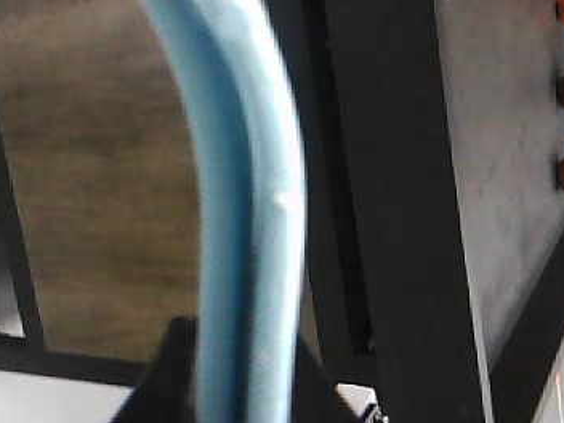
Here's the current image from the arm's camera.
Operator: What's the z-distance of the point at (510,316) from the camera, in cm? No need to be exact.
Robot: 118
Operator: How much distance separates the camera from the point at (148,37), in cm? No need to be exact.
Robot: 91
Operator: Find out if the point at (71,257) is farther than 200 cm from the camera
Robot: No
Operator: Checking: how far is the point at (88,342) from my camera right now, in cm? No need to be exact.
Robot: 108
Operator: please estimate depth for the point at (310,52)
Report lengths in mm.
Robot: 799
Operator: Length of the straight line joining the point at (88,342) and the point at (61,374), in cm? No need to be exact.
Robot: 8
